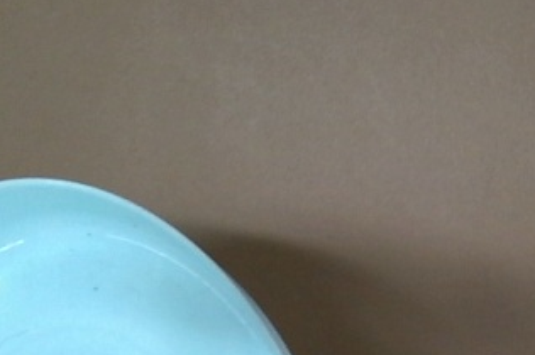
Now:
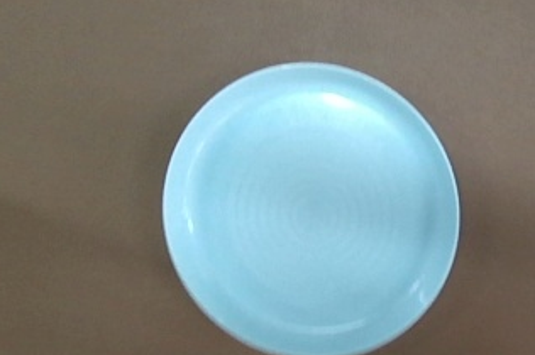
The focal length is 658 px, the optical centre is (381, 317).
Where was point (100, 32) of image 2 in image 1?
out of view
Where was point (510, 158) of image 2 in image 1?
[412, 155]
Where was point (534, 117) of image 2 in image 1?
[439, 102]
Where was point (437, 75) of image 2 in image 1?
[310, 53]
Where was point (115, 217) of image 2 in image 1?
out of view
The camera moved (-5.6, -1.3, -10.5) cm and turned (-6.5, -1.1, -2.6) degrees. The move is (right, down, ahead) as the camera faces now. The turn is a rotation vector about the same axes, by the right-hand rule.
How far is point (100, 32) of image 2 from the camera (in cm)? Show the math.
Same point in image 1: out of view, so can't triangulate
Depth by eye ~ 39.6 cm
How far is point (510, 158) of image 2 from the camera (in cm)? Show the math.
Same point in image 1: (412, 155)
Lens distortion: small
Without the rotation = (412, 155) rotated by (6.5, 1.1, 2.6) degrees = (435, 75)
Parallax in y = 75 - 158 = -83 px
Pixels from centre = 75 - 317 = -242 px
Depth = (focal length * move down - pixels from centre * move ahead) / parallax = (658 * (-1.3) - (-242) * (-10.5)) / (-83) = (-855.4 - 2541) / (-83) = -3396.4 / (-83) = 40.9 cm
